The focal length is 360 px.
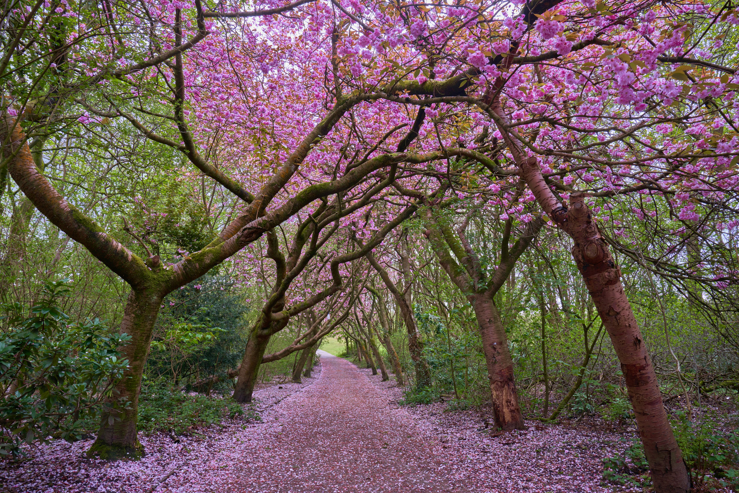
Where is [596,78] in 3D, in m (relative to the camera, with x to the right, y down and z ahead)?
(2.05, -1.51, 3.21)

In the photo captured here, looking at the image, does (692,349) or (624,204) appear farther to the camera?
(692,349)

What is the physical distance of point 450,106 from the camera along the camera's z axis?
491cm

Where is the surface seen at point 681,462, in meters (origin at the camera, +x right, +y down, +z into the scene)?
(2.24, 1.55, 2.55)

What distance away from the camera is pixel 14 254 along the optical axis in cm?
432

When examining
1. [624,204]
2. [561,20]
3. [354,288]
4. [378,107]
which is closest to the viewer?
[561,20]

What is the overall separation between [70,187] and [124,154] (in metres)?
3.65

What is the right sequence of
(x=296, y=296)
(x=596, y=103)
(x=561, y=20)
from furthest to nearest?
(x=296, y=296), (x=596, y=103), (x=561, y=20)

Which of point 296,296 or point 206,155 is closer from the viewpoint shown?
point 206,155

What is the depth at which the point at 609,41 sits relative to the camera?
3453 millimetres

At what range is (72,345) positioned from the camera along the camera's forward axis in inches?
108

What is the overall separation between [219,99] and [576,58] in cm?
534

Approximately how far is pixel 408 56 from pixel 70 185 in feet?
21.2

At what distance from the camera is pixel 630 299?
166 inches

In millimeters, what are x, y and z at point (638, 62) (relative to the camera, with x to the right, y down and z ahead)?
(1571, -1072, 2078)

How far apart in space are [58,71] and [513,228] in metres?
5.63

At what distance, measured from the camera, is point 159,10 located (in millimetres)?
4781

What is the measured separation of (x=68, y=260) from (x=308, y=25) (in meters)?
5.05

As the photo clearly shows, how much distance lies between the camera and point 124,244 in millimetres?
6113

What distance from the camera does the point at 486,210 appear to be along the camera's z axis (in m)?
5.32

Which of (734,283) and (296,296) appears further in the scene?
(296,296)

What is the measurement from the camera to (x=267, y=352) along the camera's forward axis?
13555 mm

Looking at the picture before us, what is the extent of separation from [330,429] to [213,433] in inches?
76.8
